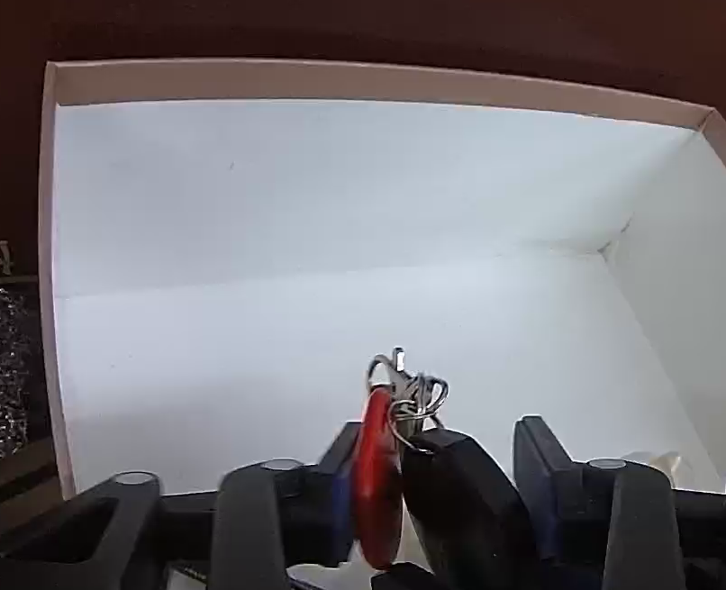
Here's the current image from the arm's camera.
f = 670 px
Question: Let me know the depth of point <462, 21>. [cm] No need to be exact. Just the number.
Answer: 23

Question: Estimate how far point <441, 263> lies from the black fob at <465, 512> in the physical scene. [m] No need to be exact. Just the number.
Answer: 0.22

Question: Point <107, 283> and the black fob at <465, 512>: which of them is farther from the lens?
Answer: point <107, 283>

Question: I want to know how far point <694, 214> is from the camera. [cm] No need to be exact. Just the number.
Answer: 32

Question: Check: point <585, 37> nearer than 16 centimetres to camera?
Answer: no

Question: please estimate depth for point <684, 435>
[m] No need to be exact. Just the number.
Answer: 0.33

